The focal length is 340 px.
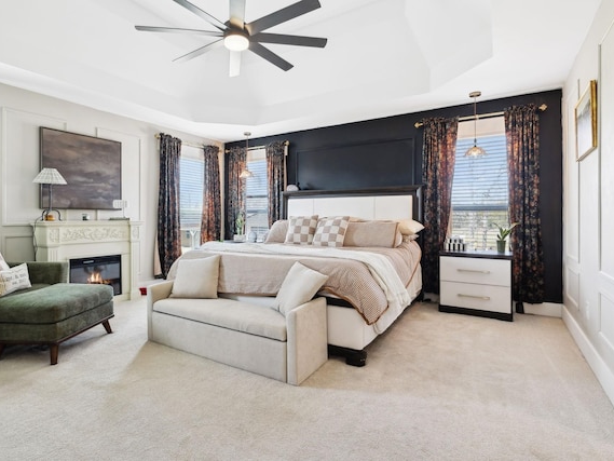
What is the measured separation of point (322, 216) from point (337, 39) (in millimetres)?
2420

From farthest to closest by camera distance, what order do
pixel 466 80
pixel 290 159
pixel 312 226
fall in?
1. pixel 290 159
2. pixel 312 226
3. pixel 466 80

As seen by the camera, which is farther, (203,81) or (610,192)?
(203,81)

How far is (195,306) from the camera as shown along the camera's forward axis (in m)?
2.90

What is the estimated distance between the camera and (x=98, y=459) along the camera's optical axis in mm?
1609

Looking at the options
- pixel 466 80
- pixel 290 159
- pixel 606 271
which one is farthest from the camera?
pixel 290 159

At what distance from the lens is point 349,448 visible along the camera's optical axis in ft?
5.63

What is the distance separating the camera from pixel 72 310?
9.21 feet

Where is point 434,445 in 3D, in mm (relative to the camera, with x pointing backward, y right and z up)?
(-1749, 644, -1090)

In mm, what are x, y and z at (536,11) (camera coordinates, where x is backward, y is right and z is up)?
(-2593, 1713, 1634)

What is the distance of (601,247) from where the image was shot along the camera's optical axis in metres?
2.49

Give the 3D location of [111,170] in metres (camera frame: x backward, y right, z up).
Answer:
(-4.84, -2.80, 0.86)

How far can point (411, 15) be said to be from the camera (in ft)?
11.9

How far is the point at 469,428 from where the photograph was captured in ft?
6.23

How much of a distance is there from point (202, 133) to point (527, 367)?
5581mm

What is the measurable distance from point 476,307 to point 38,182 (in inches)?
211

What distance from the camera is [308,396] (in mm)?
2205

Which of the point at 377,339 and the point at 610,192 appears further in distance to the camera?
the point at 377,339

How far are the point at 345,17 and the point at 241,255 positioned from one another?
2.89 meters

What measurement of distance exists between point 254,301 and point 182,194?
11.8 feet

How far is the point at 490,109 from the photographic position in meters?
4.44

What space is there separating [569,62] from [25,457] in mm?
5072

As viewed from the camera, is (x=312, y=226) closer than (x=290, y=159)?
Yes
